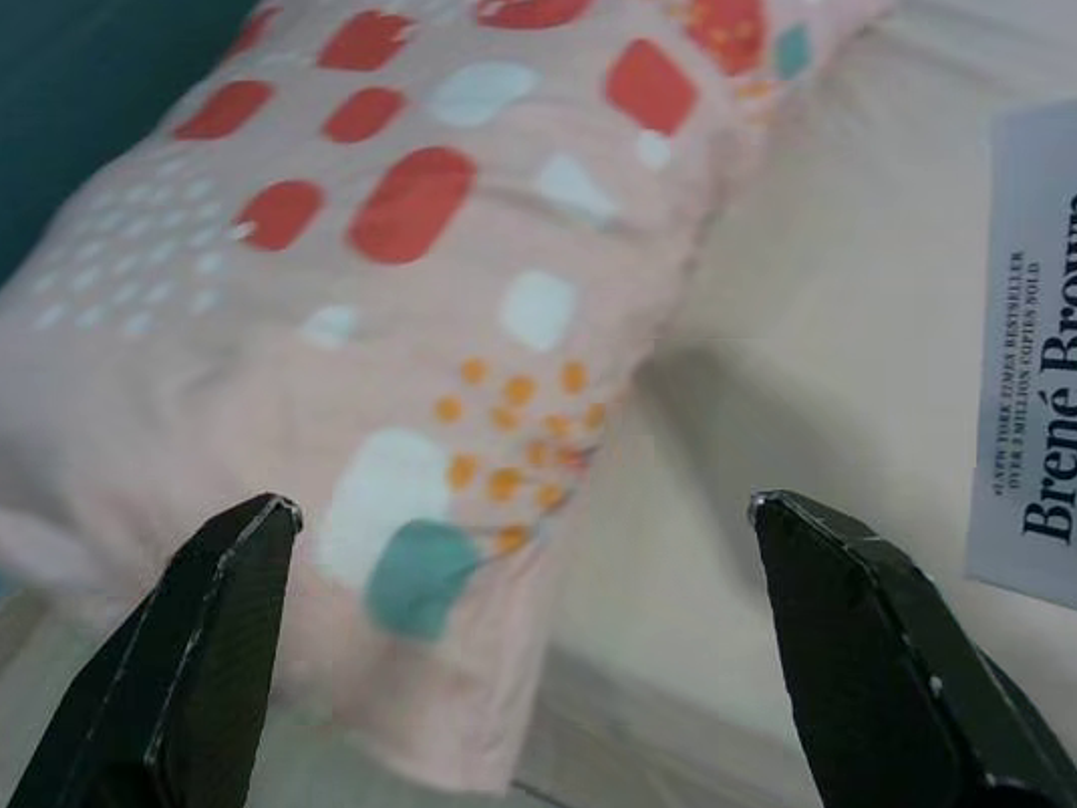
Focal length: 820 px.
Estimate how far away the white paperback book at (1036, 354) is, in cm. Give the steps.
Actual span ≈ 15.0 cm
Edges: (1036, 107), (1036, 595)
Span in the image = 595 - 107 = 488 px
Depth = focal length * actual span / span in the image = 820 * 15.0 / 488 = 25.2 cm
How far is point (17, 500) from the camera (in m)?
0.413
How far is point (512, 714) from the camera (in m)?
0.359
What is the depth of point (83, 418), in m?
0.375
